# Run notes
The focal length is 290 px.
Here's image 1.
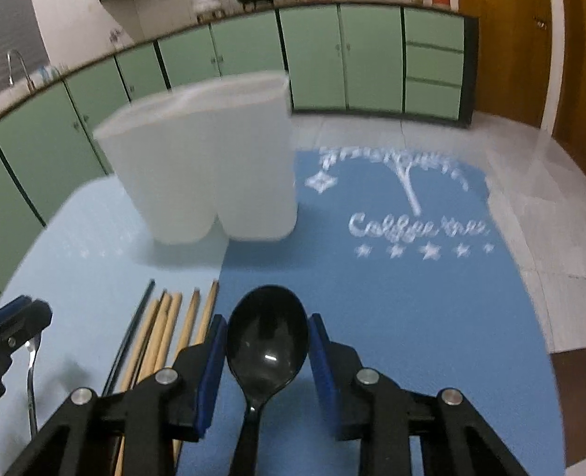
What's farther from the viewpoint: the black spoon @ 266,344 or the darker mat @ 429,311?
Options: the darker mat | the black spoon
the darker mat
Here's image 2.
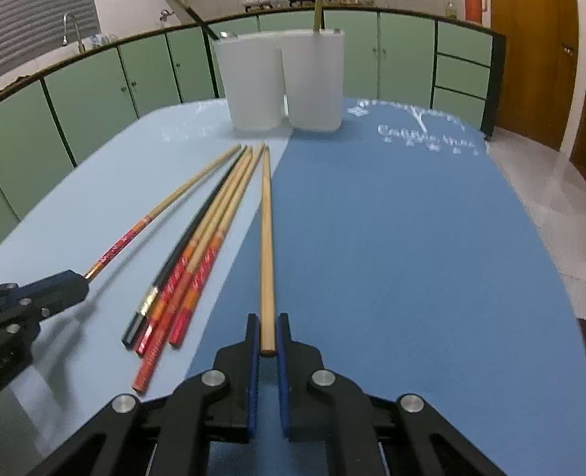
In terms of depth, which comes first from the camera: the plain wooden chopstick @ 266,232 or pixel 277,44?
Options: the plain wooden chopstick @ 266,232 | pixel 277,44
the plain wooden chopstick @ 266,232
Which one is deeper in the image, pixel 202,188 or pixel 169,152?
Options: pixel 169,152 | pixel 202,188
pixel 169,152
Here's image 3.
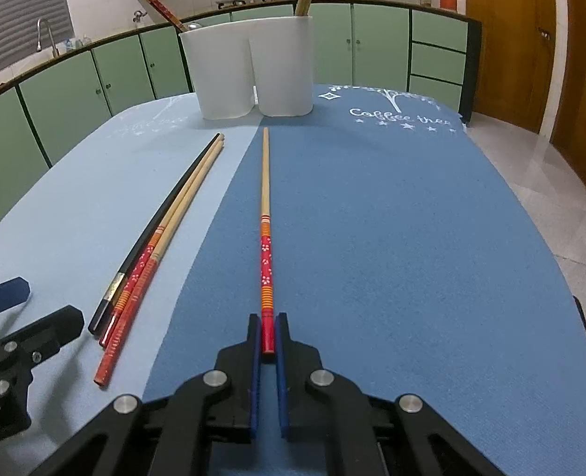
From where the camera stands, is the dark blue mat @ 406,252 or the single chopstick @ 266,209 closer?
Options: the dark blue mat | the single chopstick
the dark blue mat
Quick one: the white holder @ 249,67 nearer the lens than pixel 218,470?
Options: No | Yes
No
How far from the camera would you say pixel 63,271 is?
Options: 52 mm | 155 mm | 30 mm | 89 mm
155 mm
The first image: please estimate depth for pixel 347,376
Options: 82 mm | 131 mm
82 mm
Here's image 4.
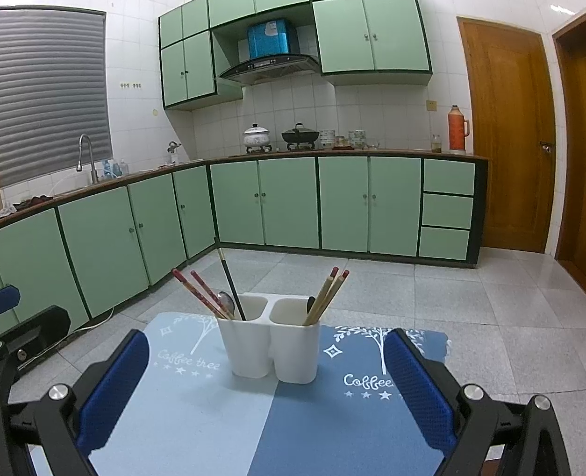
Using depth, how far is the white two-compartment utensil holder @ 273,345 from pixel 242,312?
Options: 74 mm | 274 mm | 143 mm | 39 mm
74 mm
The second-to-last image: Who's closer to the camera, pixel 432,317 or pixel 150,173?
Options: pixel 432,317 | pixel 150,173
pixel 432,317
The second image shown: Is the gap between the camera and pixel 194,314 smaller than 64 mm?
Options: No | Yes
No
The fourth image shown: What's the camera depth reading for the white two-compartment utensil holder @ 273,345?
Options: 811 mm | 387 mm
387 mm
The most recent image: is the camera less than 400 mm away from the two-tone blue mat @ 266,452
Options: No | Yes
Yes
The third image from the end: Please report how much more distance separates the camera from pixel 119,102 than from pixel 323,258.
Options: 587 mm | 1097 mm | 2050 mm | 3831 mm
1097 mm
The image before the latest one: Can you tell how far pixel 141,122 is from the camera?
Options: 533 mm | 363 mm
363 mm
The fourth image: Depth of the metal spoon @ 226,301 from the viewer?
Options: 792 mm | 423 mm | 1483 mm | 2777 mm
423 mm
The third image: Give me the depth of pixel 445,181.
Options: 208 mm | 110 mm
208 mm
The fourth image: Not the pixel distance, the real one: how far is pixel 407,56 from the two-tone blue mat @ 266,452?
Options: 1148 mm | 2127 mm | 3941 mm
2127 mm
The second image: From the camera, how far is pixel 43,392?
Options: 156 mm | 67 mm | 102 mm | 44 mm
102 mm
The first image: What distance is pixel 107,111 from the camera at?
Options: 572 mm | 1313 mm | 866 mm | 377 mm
1313 mm
